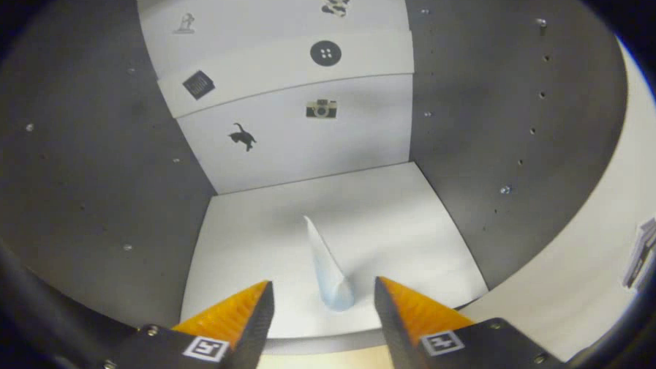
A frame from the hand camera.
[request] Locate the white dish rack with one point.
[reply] not in the image
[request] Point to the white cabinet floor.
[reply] column 392, row 211
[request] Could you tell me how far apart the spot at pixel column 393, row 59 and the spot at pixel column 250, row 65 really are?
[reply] 196 mm
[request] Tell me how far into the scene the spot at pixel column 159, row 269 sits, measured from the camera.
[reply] 204 mm
